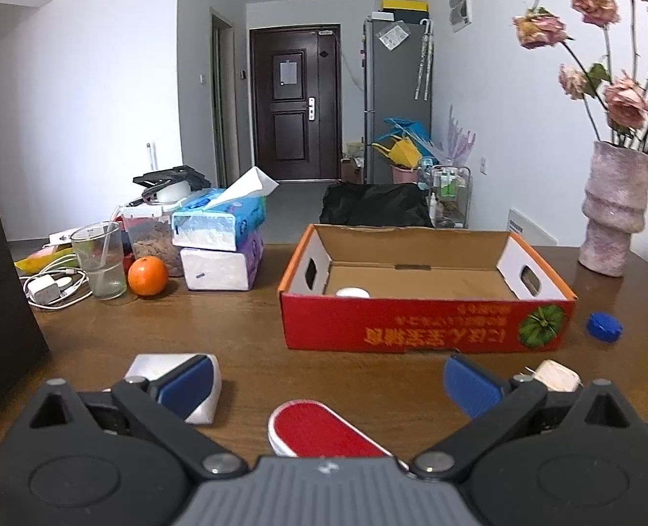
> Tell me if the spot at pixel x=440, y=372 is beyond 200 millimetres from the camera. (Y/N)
Y
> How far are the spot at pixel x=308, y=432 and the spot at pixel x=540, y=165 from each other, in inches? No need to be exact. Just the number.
55
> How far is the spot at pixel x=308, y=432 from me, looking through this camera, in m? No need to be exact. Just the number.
0.26
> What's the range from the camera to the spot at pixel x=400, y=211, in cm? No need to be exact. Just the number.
164
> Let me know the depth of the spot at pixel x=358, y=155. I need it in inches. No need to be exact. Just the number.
172
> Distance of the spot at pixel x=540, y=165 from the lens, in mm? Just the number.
1230
